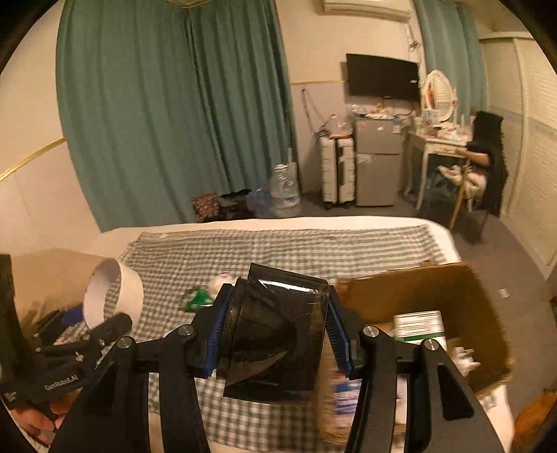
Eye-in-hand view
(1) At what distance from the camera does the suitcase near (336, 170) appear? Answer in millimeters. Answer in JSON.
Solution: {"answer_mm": 1687}
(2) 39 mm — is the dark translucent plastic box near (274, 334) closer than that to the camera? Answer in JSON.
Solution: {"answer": false}
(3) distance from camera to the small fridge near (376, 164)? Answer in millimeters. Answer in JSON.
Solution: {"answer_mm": 1586}
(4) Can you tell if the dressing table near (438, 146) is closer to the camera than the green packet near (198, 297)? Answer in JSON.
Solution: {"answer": false}
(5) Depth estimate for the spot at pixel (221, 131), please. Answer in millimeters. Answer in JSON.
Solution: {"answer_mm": 2012}
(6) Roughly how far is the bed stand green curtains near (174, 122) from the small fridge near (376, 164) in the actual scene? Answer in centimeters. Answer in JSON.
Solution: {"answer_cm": 172.9}
